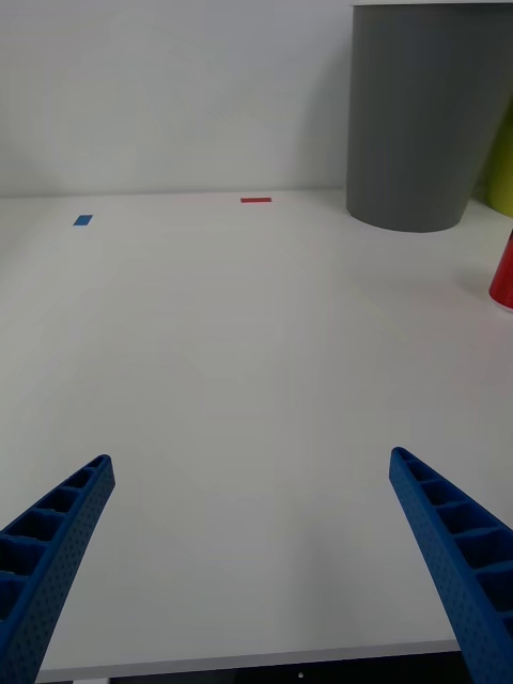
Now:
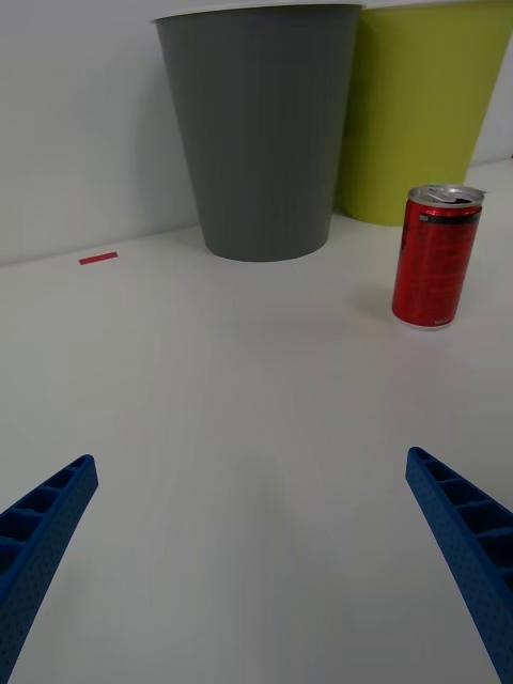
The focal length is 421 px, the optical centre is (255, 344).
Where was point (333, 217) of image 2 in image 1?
[470, 203]
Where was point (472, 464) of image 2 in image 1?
[498, 411]
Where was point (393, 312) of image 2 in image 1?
[490, 294]
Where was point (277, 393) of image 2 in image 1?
[364, 327]
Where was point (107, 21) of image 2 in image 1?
[314, 1]
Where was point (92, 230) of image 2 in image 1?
[257, 176]
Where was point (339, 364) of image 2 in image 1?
[422, 321]
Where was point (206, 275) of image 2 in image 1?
[339, 231]
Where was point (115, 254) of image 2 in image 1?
[270, 200]
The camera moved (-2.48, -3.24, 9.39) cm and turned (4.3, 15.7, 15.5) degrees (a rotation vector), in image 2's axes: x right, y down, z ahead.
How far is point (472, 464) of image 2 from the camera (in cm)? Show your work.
Match in image 1: (498, 411)
Lens distortion: small
Corrected for the turn = (498, 411) rotated by (-4.3, -15.7, -15.5) degrees = (376, 388)
Disparity in x = 376 − 472 = -96 px
Pixels from centre = 376 − 255 = 121 px
Depth = (focal length × move right − pixels from centre × move ahead) / disparity = (421 × (-2.48) − 121 × 9.39) / (-96) = (-1044.08 − 1136.19) / (-96) = -2180.27 / (-96) = 22.7 cm
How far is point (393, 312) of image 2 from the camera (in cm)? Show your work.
Match in image 1: (490, 294)
Lens distortion: small
Corrected for the turn = (490, 294) rotated by (-4.3, -15.7, -15.5) degrees = (341, 289)
Disparity in x = 341 − 393 = -52 px
Pixels from centre = 341 − 255 = 86 px
Depth = (focal length × move right − pixels from centre × move ahead) / disparity = (421 × (-2.48) − 86 × 9.39) / (-52) = (-1044.08 − 807.54) / (-52) = -1851.62 / (-52) = 35.6 cm
